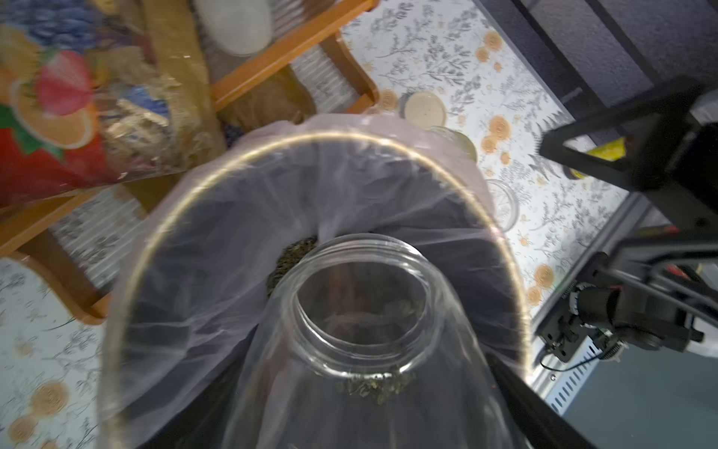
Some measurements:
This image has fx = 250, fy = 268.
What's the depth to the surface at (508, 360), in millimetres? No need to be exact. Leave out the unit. 153
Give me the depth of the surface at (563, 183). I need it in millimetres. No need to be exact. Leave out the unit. 487
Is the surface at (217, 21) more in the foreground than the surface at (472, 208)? no
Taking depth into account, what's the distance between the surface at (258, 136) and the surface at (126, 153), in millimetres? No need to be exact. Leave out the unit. 133
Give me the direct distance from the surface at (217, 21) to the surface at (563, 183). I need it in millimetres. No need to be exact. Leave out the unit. 588
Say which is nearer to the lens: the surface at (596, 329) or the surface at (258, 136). surface at (258, 136)
